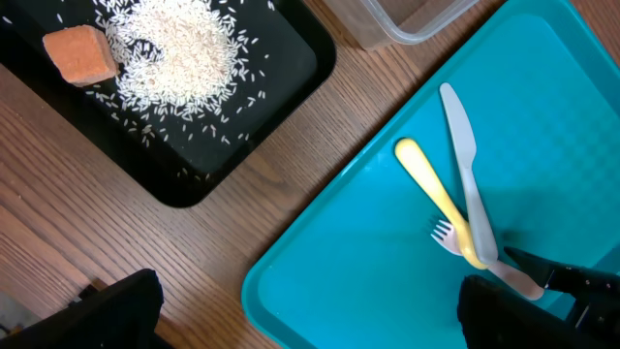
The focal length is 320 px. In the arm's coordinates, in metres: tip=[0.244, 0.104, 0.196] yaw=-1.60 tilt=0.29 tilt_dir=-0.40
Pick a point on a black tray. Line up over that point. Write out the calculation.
Black tray: at (282, 58)
Going straight down, the gripper lands at: (286, 171)
Offset right in the picture ≈ -0.003 m
Offset up in the picture ≈ 0.100 m
Picture right, in the arm's axes = (cos(yaw), sin(yaw)) = (cos(-1.60), sin(-1.60)) = (-0.029, -1.000)
Picture up, in the arm's axes = (-sin(yaw), cos(yaw)) = (1.000, -0.029)
Move = offset right × picture right + offset up × picture up = -0.003 × (-0.029, -1.000) + 0.100 × (1.000, -0.029) = (0.100, 0.000) m
Goal = tip + move = (0.244, 0.104) + (0.100, 0.000) = (0.344, 0.104) m
Length of the move = √(0.100² + 0.000²) = 0.100 m
Lined up before moving (within 0.02 m)? 0.100 ≥ 0.02, so no
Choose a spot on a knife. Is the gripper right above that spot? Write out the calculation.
Knife: at (465, 165)
Going straight down, the gripper lands at: (286, 171)
Offset right in the picture ≈ 0.173 m
Offset up in the picture ≈ 0.007 m
Picture right, in the arm's axes = (cos(yaw), sin(yaw)) = (cos(-1.60), sin(-1.60)) = (-0.029, -1.000)
Picture up, in the arm's axes = (-sin(yaw), cos(yaw)) = (1.000, -0.029)
Move = offset right × picture right + offset up × picture up = 0.173 × (-0.029, -1.000) + 0.007 × (1.000, -0.029) = (0.002, -0.173) m
Goal = tip + move = (0.244, 0.104) + (0.002, -0.173) = (0.246, -0.069) m
Length of the move = √(0.002² + (-0.173)²) = 0.173 m
Lined up (within 0.02 m)? 0.173 ≥ 0.02, so no
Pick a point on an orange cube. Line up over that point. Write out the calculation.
Orange cube: at (82, 52)
Going straight down, the gripper lands at: (286, 171)
Offset right in the picture ≈ -0.153 m
Offset up in the picture ≈ 0.097 m
Picture right, in the arm's axes = (cos(yaw), sin(yaw)) = (cos(-1.60), sin(-1.60)) = (-0.029, -1.000)
Picture up, in the arm's axes = (-sin(yaw), cos(yaw)) = (1.000, -0.029)
Move = offset right × picture right + offset up × picture up = -0.153 × (-0.029, -1.000) + 0.097 × (1.000, -0.029) = (0.101, 0.150) m
Goal = tip + move = (0.244, 0.104) + (0.101, 0.150) = (0.345, 0.254) m
Length of the move = √(0.101² + 0.150²) = 0.181 m
Lined up before moving (within 0.02 m)? 0.181 ≥ 0.02, so no
